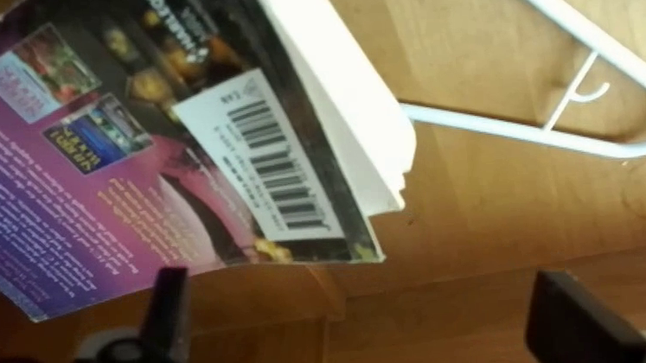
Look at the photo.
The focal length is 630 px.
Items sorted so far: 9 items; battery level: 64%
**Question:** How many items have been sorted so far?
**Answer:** 9 items

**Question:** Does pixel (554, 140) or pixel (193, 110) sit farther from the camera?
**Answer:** pixel (554, 140)

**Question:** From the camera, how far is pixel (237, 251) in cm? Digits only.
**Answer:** 20.2

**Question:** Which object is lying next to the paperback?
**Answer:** A white clothes hanger is lying next to the paperback.

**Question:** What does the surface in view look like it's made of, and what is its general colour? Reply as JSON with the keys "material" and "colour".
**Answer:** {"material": "wood", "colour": "brown"}

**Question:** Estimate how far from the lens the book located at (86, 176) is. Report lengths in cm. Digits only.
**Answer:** 18.9

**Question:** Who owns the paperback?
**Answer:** I can't tell who owns it from the photo.

